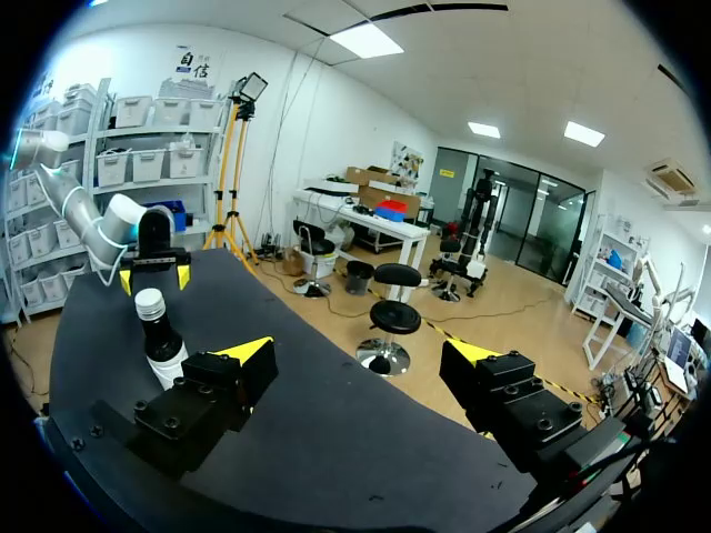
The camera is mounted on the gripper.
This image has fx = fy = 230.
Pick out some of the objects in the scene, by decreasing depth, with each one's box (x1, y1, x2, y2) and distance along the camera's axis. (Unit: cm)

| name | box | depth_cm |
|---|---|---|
| cardboard box | [346, 167, 398, 185] | 306.9 |
| black trash bin | [346, 261, 374, 295] | 222.0 |
| black office chair | [293, 220, 336, 298] | 181.9 |
| white desk | [293, 190, 430, 302] | 175.3 |
| yellow tripod | [203, 101, 259, 275] | 147.0 |
| black office chair | [357, 263, 421, 376] | 145.3 |
| white storage bin | [170, 148, 202, 178] | 123.2 |
| white storage bin | [189, 99, 222, 129] | 120.7 |

